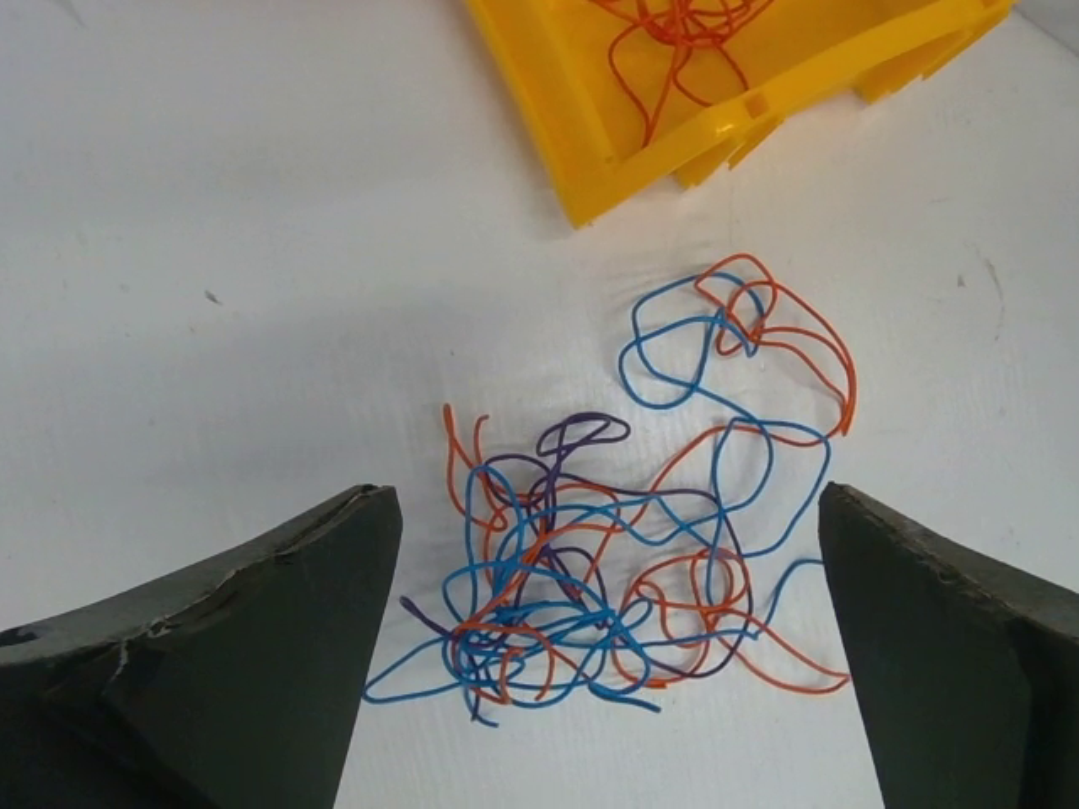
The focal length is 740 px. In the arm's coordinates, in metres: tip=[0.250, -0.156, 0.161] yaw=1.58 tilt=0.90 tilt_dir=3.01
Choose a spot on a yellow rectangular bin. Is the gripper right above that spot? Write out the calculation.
Yellow rectangular bin: at (611, 58)
Where the gripper would land: (549, 464)
Error right in the picture ≈ 0.023 m
Error up in the picture ≈ 0.160 m
Picture right, in the arm's axes = (cos(yaw), sin(yaw)) = (cos(1.58), sin(1.58)) = (-0.009, 1.000)
Picture up, in the arm's axes = (-sin(yaw), cos(yaw)) = (-1.000, -0.009)
Move = error right · picture right + error up · picture up = 0.023 · (-0.009, 1.000) + 0.160 · (-1.000, -0.009) = (-0.160, 0.022) m
Goal = tip + move = (0.250, -0.156) + (-0.160, 0.022) = (0.090, -0.134) m
Distance to move = √((-0.160)² + 0.022²) = 0.162 m
Lined up (within 0.02 m)? 0.162 ≥ 0.02, so no
